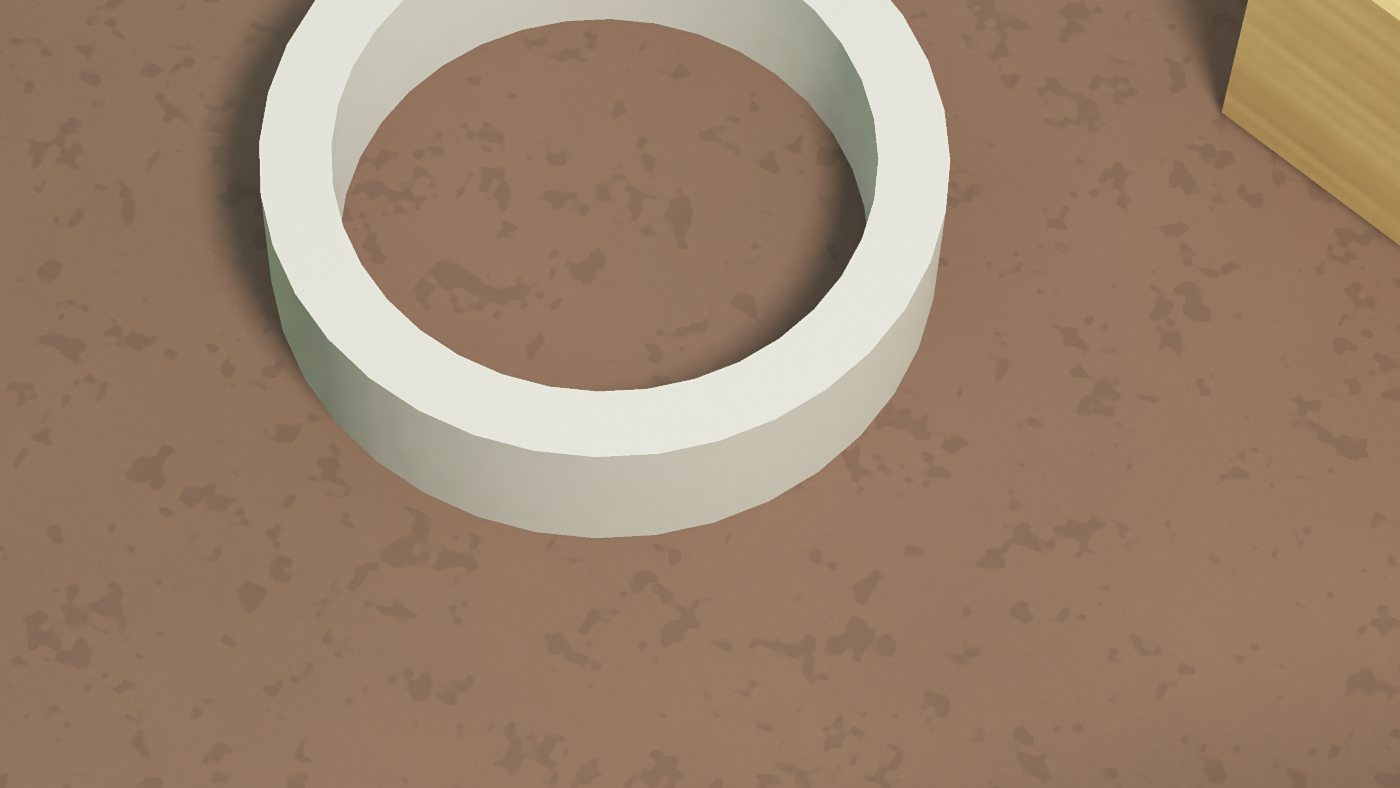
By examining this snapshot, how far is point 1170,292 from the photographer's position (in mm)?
636

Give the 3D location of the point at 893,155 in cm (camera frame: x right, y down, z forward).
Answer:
(2.7, -3.3, 61.7)

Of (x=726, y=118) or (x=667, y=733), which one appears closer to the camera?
(x=667, y=733)

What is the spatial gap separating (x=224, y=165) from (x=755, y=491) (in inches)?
3.70

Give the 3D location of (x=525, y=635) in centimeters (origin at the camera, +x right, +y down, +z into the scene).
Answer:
(-2.4, 3.3, 60.7)

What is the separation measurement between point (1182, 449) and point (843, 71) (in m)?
0.072

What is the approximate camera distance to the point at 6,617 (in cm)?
60.7

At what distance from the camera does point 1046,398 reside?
2.057 feet

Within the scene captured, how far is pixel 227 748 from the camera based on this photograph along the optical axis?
598 millimetres

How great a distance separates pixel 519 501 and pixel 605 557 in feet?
0.049

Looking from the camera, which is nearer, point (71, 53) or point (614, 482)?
point (614, 482)

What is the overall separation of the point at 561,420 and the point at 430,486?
28 millimetres

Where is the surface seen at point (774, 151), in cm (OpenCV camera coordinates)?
(1.1, -3.5, 64.6)

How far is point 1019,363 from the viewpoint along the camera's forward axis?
2.066ft

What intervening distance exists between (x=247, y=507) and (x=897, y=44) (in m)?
0.112

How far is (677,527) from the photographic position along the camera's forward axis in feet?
2.017

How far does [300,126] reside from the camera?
2.026ft

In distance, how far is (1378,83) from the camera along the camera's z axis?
0.614 metres

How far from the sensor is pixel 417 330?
1.976 ft

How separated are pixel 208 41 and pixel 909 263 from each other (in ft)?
0.377
